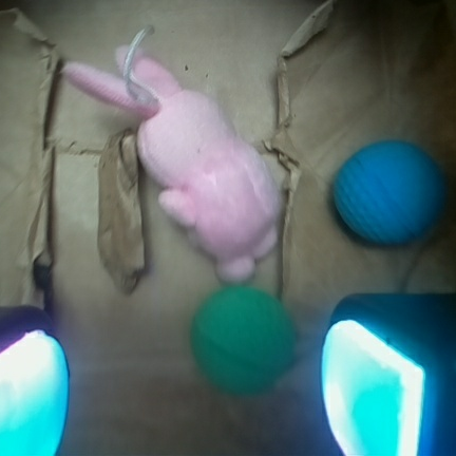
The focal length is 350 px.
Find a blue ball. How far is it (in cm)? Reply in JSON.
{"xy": [388, 192], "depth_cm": 12.0}
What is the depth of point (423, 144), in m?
0.142
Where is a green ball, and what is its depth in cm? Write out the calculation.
Position in the image: (244, 337)
Endpoints: (204, 300), (280, 376)
Apparent size = sqrt((280 - 204)^2 + (376 - 300)^2) = 107 px
Physical size: about 3.7 cm
Depth = focal length * physical size / apparent size = 350 * 3.7 / 107 = 12.1 cm
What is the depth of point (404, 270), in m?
0.147
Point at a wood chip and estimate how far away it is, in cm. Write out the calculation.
Position in the image: (119, 214)
Endpoints: (115, 134), (123, 293)
Apparent size = sqrt((123 - 115)^2 + (293 - 134)^2) = 159 px
Physical size: about 6.7 cm
Depth = focal length * physical size / apparent size = 350 * 6.7 / 159 = 14.7 cm
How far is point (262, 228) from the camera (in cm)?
12.7
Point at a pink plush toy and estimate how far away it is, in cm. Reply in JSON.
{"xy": [206, 182], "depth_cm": 11.9}
